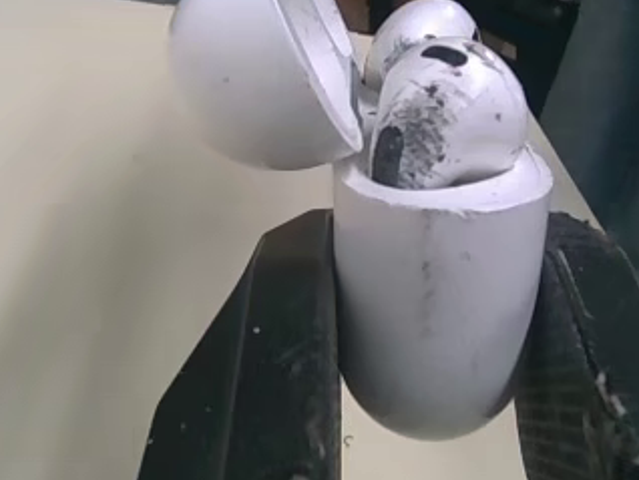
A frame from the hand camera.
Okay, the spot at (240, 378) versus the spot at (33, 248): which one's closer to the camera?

The spot at (240, 378)

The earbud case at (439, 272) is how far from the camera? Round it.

7 cm

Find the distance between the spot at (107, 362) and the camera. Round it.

23 cm

